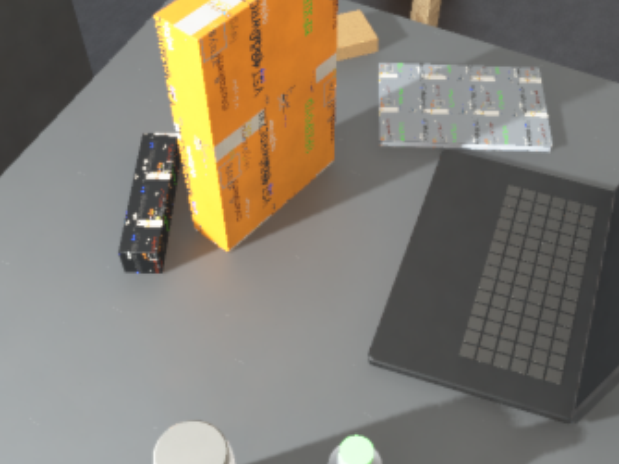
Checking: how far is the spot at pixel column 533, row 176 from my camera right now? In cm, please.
104.1 centimeters, roughly.
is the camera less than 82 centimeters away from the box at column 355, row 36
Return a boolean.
False
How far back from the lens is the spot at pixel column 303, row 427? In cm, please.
Around 83.6 centimeters.
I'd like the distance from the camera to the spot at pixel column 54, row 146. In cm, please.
I'd estimate 109.3 centimeters.
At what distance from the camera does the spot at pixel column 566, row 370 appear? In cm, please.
It's about 86.2 centimeters away.
